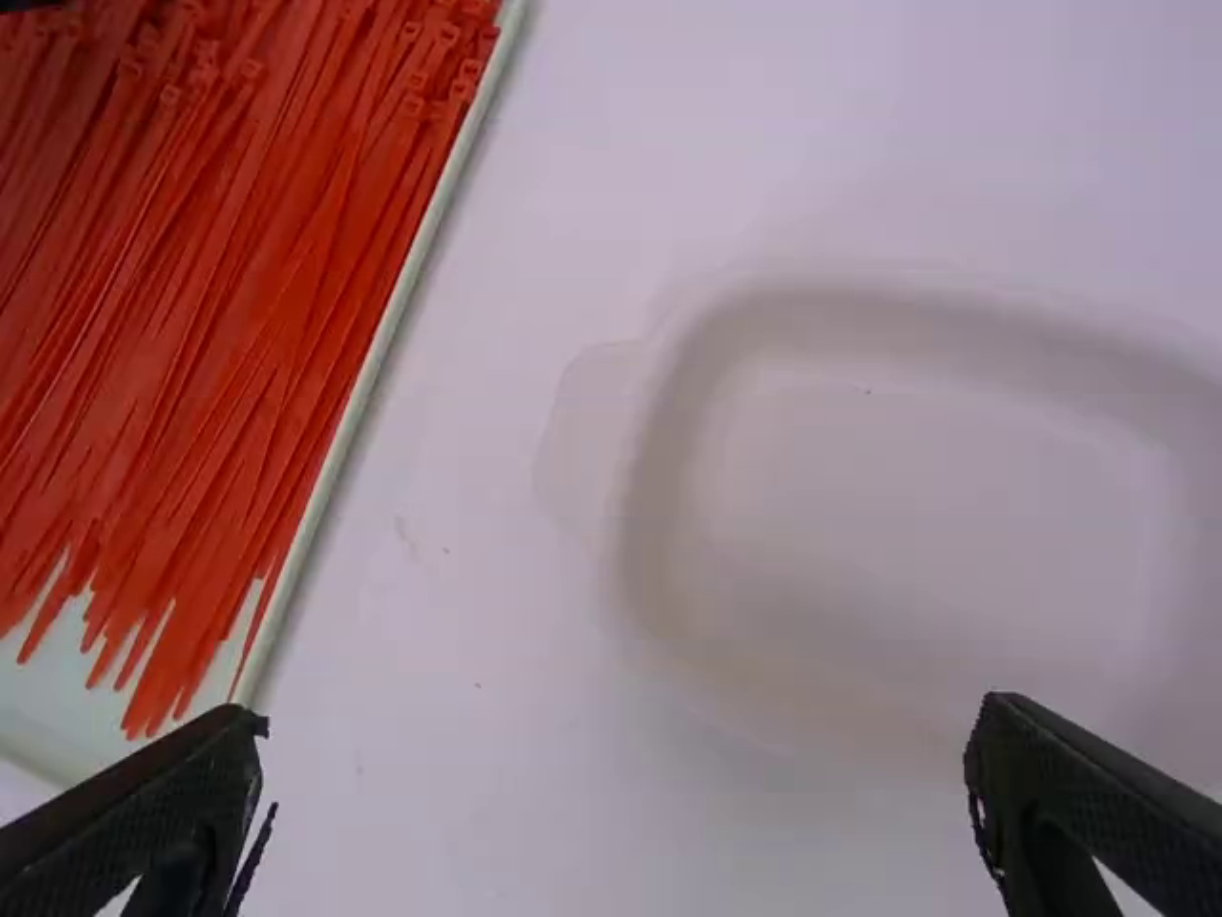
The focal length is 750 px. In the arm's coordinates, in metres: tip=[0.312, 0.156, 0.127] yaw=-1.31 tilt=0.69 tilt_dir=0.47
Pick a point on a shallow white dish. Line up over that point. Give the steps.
Shallow white dish: at (900, 495)
Going straight down, the gripper lands at: (700, 674)
Error right in the image ≈ 0.068 m
Error up in the image ≈ 0.057 m
Image right, in the arm's axes = (cos(yaw), sin(yaw)) = (cos(-1.31), sin(-1.31)) = (0.258, -0.966)
Image up, in the arm's axes = (-sin(yaw), cos(yaw)) = (0.966, 0.258)
Move = error right · image right + error up · image up = 0.068 · (0.258, -0.966) + 0.057 · (0.966, 0.258) = (0.073, -0.051) m
Target = tip + move = (0.312, 0.156) + (0.073, -0.051) = (0.385, 0.105) m
Distance to move = √(0.073² + (-0.051)²) = 0.089 m
Lined up before moving (within 0.02 m)? 0.089 ≥ 0.02, so no
